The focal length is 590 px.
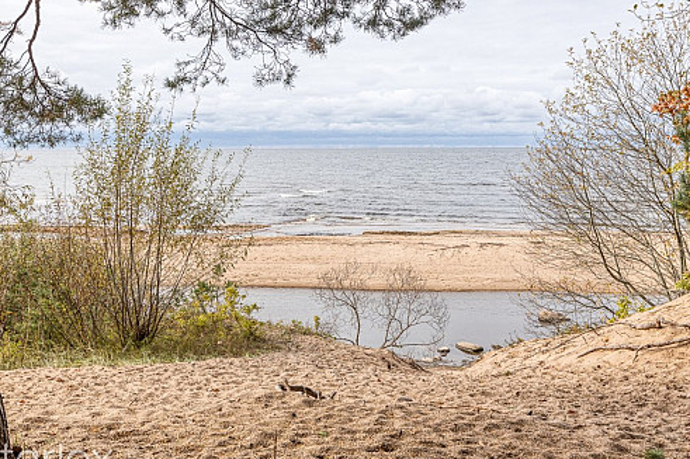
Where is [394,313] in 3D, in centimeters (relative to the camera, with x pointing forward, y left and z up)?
(1225, -101, -174)

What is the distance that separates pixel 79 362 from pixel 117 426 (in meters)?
3.40

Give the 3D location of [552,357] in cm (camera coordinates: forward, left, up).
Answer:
(849, -294, -181)

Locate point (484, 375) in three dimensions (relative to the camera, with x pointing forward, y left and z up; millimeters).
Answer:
(7403, -1719, -1810)

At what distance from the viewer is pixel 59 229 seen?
25.7ft

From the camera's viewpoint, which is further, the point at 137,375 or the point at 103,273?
the point at 103,273

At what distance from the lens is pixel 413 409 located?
4365mm

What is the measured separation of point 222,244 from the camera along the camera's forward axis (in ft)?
28.6

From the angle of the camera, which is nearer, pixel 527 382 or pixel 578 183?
pixel 527 382

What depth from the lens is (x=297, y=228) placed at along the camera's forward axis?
3044 cm

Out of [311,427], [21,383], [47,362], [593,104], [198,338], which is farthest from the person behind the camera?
[593,104]

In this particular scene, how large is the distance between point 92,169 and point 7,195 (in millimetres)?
1234

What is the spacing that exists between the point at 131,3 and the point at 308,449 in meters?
4.60

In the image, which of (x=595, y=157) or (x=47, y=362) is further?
(x=595, y=157)

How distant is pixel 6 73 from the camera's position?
5.29 m

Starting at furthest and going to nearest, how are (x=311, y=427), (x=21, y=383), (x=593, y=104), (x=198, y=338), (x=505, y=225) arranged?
(x=505, y=225), (x=593, y=104), (x=198, y=338), (x=21, y=383), (x=311, y=427)

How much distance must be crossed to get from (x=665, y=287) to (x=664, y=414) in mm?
6312

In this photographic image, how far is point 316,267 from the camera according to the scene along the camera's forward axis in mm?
19338

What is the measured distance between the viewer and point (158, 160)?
7.57 meters

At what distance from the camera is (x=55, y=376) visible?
19.9 ft

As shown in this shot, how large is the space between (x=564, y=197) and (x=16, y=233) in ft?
29.3

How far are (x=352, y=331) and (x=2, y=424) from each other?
32.9ft

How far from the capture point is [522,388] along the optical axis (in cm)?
594
